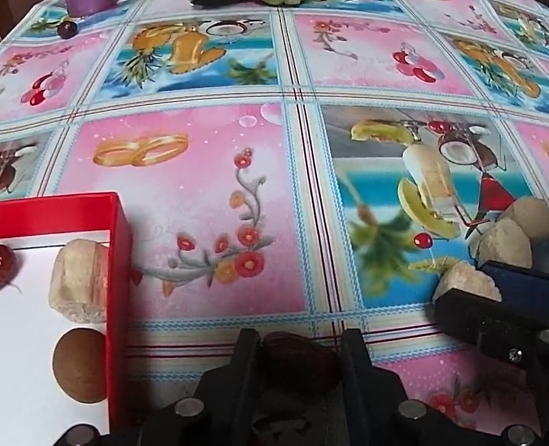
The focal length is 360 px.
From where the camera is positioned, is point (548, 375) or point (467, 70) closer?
point (548, 375)

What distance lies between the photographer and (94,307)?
0.363ft

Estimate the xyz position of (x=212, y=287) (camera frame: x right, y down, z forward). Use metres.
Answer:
(-0.024, 0.025, 0.139)

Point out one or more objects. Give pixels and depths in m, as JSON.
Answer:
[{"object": "small dark fruit", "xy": [67, 30], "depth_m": 0.273}, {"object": "red tray", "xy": [119, 274], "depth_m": 0.121}, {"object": "tan chunk", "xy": [80, 280], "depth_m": 0.111}, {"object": "dark red date", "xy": [302, 366], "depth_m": 0.109}]

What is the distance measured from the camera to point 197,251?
14.8 centimetres

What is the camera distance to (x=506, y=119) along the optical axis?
21.8 cm

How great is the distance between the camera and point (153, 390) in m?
0.11

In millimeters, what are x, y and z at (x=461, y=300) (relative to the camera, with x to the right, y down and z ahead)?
(65, 26, 112)

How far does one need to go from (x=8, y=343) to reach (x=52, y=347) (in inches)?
0.90

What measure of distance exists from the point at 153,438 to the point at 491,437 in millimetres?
76

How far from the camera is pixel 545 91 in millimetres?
261

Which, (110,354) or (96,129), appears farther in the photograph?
(96,129)

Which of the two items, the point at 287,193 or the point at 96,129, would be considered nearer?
the point at 287,193

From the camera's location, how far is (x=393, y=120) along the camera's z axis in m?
0.20

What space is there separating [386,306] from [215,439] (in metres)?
0.09

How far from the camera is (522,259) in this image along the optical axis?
5.27 inches

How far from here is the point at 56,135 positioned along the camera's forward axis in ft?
0.63

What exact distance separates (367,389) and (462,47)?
0.33m
